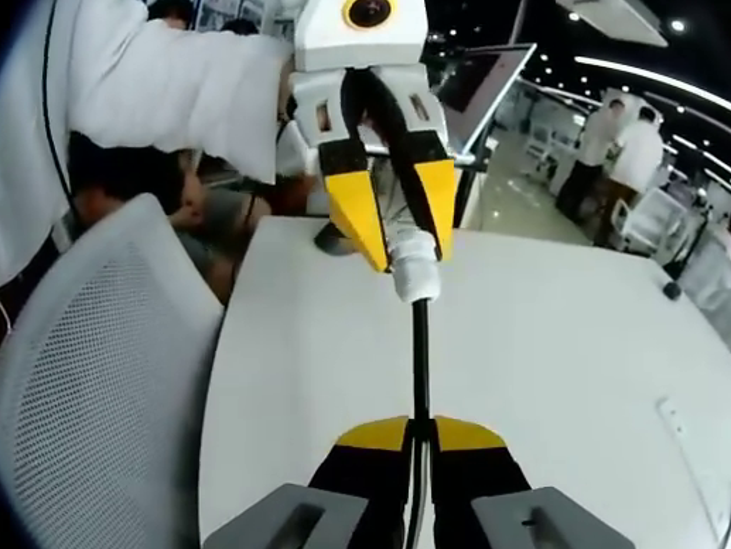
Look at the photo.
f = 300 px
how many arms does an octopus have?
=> Eight
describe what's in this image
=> A wrist-view shot of two yellow-tipped grippers holding a black cable over a table, with a mesh chair on the left and people in the background of a large indoor space.
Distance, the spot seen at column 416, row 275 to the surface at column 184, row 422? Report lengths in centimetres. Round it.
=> 27 centimetres
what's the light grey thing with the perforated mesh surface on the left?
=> A chair backrest
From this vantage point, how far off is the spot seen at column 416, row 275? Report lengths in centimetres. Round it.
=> 12 centimetres
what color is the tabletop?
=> White
